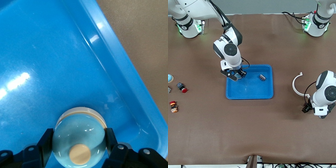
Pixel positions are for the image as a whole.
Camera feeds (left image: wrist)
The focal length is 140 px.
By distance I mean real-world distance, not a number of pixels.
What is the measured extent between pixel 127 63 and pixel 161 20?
7.6 centimetres

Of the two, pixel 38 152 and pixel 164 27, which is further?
pixel 164 27

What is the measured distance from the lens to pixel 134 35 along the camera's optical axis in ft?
0.516

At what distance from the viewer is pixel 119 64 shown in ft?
0.434

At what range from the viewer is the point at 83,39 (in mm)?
156

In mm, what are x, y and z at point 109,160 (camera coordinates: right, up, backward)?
(17, -51, -89)

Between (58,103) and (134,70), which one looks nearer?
(134,70)

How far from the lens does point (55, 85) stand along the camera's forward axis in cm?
16.5

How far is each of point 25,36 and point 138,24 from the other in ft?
0.430

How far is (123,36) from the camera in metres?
0.157

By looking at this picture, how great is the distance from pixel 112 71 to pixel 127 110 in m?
0.055

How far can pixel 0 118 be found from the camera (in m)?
0.172

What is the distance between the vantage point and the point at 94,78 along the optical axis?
0.532 feet

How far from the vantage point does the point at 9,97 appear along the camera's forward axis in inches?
6.59

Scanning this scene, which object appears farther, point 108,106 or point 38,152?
point 108,106

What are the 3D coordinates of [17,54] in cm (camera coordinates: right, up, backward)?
(-7.8, 3.4, -15.9)

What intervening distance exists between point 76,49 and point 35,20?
56mm

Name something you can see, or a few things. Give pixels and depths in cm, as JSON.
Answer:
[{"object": "blue bell", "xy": [79, 140], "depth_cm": 12.4}]
